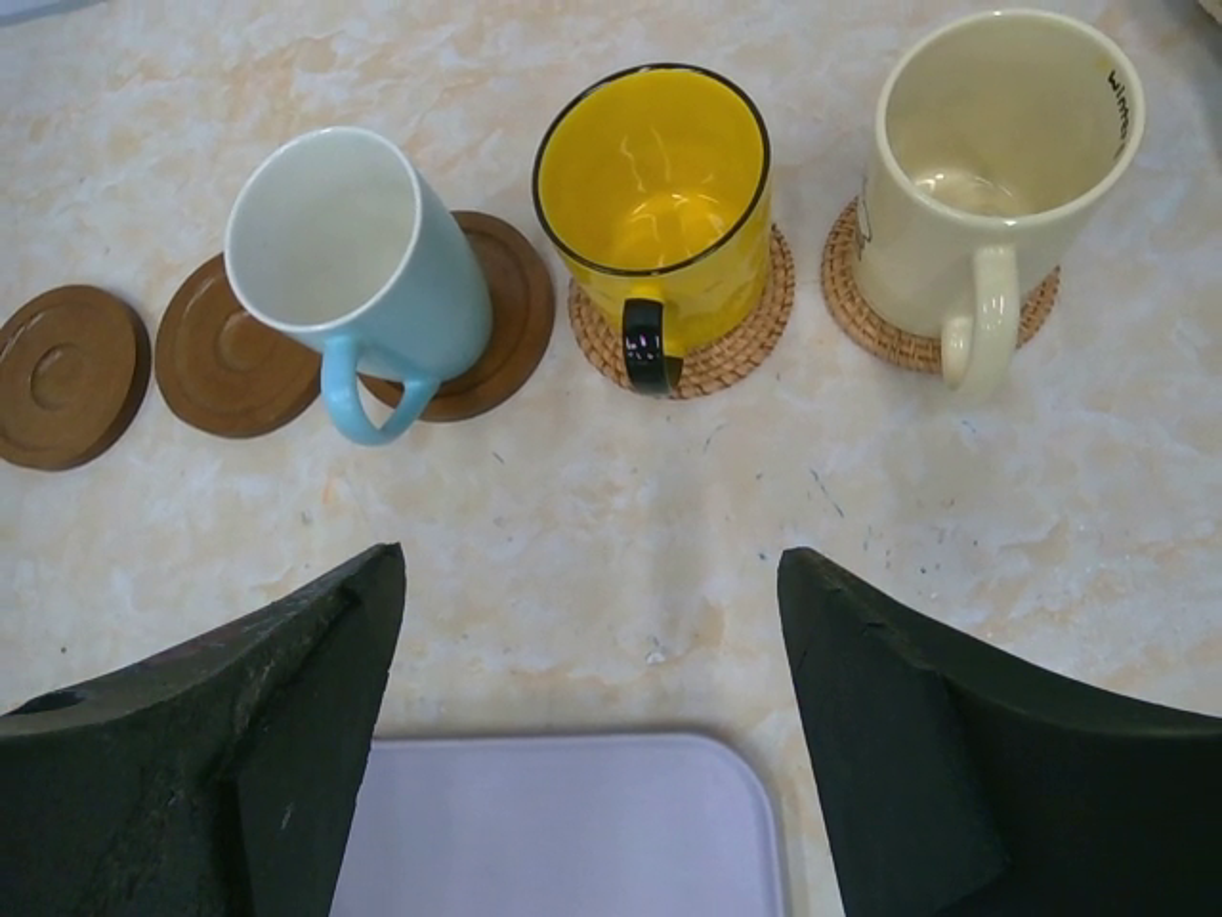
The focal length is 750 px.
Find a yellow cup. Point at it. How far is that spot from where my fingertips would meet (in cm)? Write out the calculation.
Where the fingertips would meet: at (592, 566), depth ≈ 14.9 cm
Yellow cup: at (652, 163), depth ≈ 32.4 cm
Ahead = object depth - fingertip depth = 32.4 - 14.9 = 17.5 cm
Right of the fingertips ≈ 2.2 cm
Down from the fingertips ≈ -15.1 cm
Total distance = √(ahead² + right² + down²) = √(17.5² + 2.2² + (-15.1)²) = 23.2 cm
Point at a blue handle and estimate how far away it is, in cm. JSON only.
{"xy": [340, 352], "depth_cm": 27.0}
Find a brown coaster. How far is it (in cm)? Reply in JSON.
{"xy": [73, 344], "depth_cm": 42.6}
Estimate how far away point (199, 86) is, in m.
0.460
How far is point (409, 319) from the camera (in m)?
0.285
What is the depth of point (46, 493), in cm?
41.5
